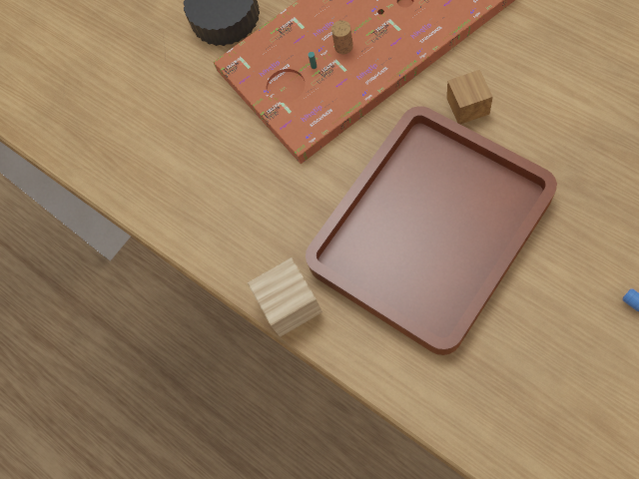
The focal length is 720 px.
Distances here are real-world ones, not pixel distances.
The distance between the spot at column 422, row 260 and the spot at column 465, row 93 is 121 millimetres.
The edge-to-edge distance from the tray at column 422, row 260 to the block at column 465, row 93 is 8 millimetres.
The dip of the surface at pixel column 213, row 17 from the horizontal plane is 0°.
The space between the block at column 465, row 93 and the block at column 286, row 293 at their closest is 155 millimetres.
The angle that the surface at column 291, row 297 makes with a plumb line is 90°.
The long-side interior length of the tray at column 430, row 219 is 127 millimetres.
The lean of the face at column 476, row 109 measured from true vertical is 0°.
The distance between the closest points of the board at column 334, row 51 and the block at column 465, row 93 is 29 millimetres.
